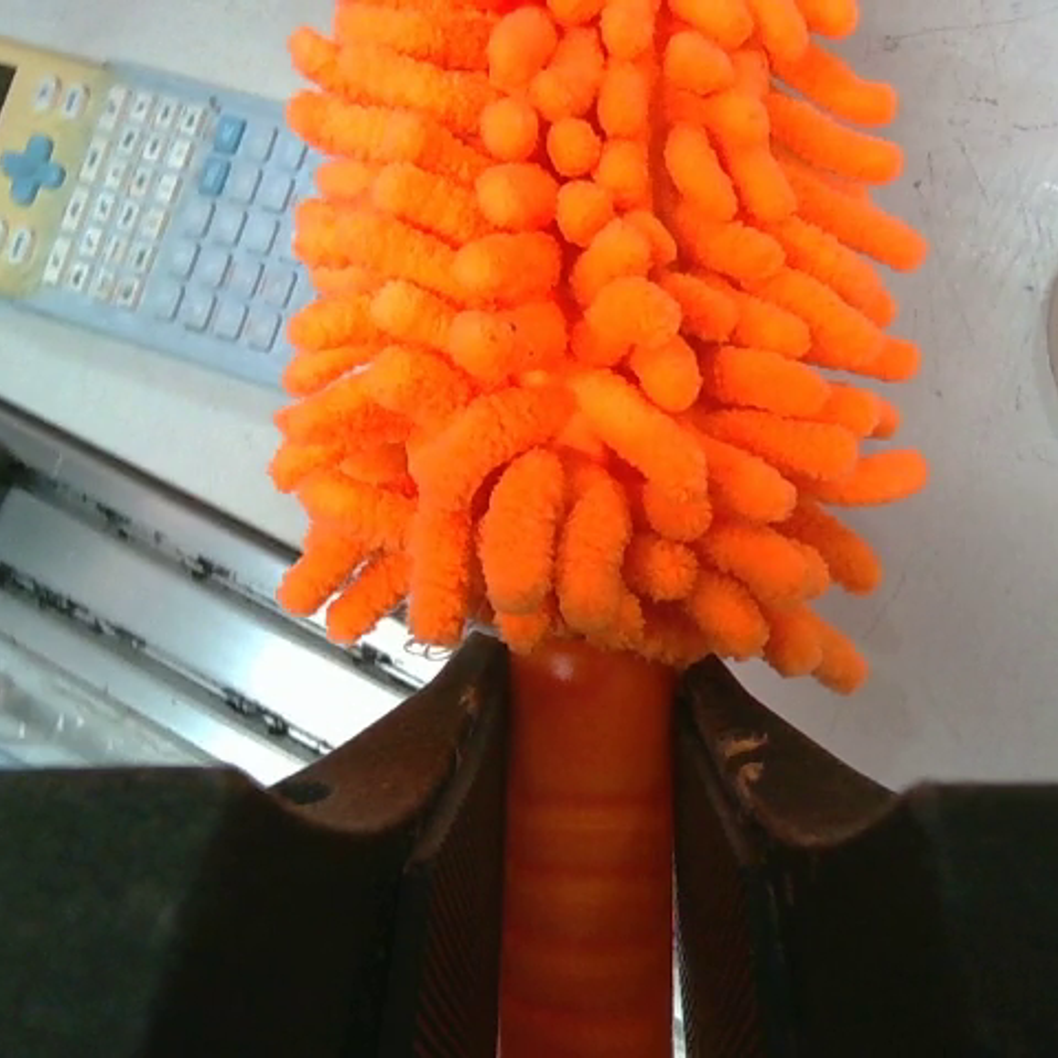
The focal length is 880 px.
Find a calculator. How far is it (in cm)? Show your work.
Location: (111, 197)
Endpoints: (71, 322), (137, 66)
Apparent size = √((137 − 71)² + (322 − 66)²) = 264 px
Real size ≈ 8.0 cm
Depth = focal length × real size / apparent size = 880 × 8.0 / 264 = 26.7 cm
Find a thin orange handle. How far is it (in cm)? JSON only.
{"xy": [587, 948], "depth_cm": 10.8}
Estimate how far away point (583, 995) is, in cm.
10.7
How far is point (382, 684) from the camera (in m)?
0.25
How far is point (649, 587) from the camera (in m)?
0.11
